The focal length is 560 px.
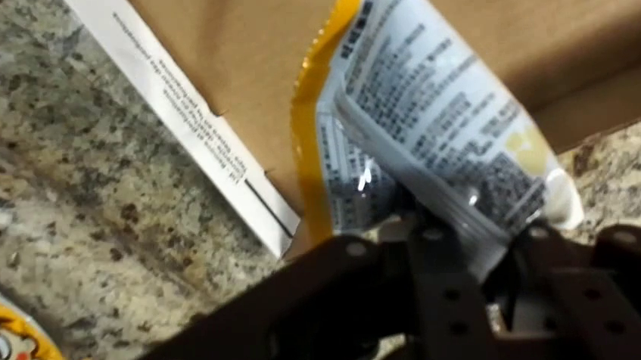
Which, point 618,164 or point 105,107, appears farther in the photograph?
point 105,107

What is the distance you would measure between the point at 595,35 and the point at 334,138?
18.0 centimetres

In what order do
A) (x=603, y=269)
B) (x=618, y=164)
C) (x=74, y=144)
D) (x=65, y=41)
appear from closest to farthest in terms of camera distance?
1. (x=603, y=269)
2. (x=618, y=164)
3. (x=65, y=41)
4. (x=74, y=144)

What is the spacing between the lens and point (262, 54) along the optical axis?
293 millimetres

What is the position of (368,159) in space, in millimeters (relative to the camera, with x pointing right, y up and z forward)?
(12, 5, 136)

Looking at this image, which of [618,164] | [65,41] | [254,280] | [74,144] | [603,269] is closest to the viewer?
[603,269]

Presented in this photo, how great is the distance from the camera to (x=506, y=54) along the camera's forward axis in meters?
0.264

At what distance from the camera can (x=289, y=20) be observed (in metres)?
0.280

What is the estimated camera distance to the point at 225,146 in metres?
0.311

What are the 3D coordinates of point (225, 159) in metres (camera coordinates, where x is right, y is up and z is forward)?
(-0.052, 0.012, 0.309)

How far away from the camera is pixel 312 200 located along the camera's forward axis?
142mm

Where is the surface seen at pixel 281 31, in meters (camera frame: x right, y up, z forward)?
(-0.020, 0.077, 0.284)

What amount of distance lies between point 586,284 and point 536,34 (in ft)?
0.616

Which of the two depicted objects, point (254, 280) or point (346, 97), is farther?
point (254, 280)

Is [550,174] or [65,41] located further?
[65,41]

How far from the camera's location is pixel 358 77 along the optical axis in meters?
0.125

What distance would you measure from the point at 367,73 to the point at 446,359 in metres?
0.067

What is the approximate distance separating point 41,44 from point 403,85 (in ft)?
0.843

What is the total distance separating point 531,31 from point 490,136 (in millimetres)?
157

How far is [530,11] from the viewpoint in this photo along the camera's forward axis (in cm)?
25.2

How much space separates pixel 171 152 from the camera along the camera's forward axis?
32.0cm

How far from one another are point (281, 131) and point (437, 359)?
0.795 feet

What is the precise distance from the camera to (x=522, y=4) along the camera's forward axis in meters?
0.251
